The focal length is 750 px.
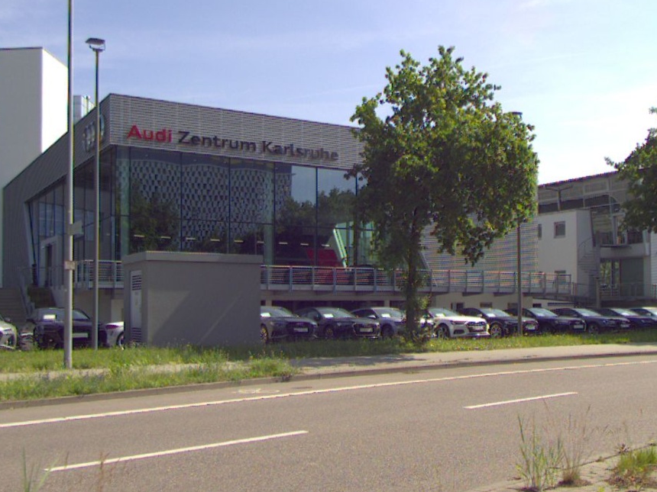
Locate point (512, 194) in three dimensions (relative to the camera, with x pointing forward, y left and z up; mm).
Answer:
(21807, -5258, 1388)

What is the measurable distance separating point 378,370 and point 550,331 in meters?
12.1

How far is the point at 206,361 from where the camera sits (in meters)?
15.1

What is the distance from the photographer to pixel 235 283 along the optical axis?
22.8m

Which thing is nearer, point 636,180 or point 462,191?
point 462,191

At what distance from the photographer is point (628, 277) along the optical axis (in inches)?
2323

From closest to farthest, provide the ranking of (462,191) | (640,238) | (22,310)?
(462,191) → (22,310) → (640,238)

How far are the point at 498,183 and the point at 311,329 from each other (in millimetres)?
7432

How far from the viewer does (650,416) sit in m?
9.00

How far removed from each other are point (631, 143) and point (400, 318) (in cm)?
1739

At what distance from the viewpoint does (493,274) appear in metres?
50.4

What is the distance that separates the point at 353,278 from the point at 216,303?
20.7 meters

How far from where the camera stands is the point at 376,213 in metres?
23.7

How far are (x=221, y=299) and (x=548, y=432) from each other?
1556cm

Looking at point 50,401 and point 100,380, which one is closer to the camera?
point 50,401

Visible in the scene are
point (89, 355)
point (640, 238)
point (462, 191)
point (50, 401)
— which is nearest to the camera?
point (50, 401)

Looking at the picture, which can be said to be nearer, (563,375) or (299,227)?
(563,375)

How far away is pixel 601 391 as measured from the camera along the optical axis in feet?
37.8

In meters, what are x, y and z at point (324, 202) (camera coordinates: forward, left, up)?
(62.31, 0.41, 3.41)

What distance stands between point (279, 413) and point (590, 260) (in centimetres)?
5758

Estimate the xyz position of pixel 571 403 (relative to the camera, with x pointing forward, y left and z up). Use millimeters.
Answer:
(10265, -3304, -2060)

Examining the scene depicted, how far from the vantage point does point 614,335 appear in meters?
26.6

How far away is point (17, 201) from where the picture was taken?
58.6 m
